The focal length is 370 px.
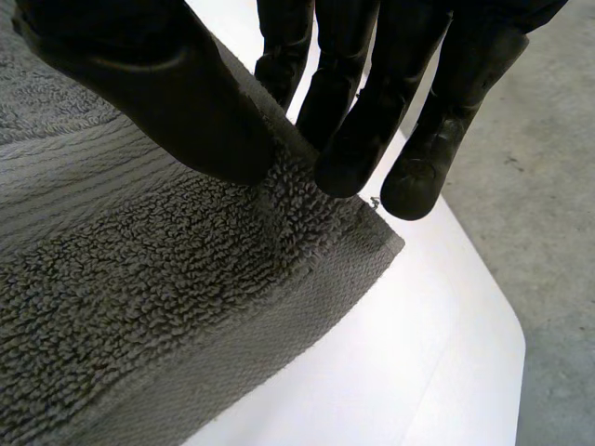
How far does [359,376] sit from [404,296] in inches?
4.53

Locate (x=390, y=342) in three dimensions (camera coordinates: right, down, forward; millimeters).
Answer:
(80, 101, 300)

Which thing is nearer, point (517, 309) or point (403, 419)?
point (403, 419)

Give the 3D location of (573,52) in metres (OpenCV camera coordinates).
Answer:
(0.340, -0.204, 0.442)

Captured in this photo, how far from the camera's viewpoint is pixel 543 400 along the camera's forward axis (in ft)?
1.842

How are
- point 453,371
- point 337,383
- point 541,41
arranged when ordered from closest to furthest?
1. point 337,383
2. point 453,371
3. point 541,41

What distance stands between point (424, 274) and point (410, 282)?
42mm

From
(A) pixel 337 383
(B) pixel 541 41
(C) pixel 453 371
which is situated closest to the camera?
(A) pixel 337 383

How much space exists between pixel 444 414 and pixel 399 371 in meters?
0.065

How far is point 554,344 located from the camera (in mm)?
534

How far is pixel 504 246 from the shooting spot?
1.769 feet

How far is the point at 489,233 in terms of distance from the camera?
21.51 inches

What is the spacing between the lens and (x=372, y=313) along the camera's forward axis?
11.87 inches

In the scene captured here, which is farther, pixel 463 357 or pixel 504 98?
pixel 504 98

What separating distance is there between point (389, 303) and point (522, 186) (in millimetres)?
321

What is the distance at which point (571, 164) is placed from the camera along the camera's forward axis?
47.0 centimetres

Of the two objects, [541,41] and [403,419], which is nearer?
[403,419]

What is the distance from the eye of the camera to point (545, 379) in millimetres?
552

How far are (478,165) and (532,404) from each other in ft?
1.276

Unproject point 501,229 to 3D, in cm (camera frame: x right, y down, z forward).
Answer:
(30.5, 1.3, 53.6)

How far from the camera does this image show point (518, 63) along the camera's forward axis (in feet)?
1.559

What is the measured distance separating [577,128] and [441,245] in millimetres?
224

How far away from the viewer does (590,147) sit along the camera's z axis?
1.493ft
